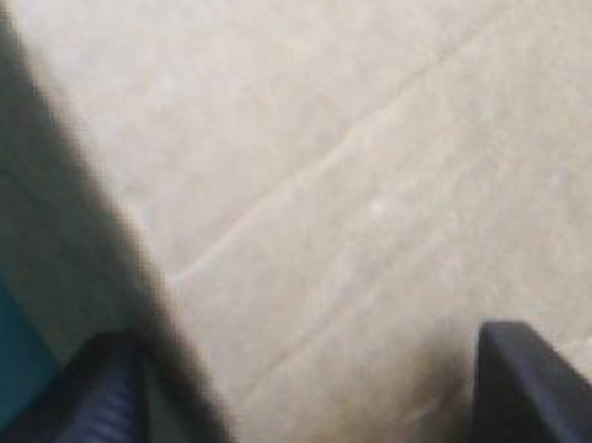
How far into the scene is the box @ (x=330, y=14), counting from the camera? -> Approximately 11.8 centimeters
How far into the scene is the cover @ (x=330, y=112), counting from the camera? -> Approximately 11.7 centimeters
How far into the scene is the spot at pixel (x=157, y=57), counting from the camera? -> Approximately 10.1 centimeters
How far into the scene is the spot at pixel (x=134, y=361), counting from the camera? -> Approximately 11.1 centimeters
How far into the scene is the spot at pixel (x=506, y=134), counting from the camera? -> Approximately 14.1 centimeters
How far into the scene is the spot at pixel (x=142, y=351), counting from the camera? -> Approximately 11.4 centimeters
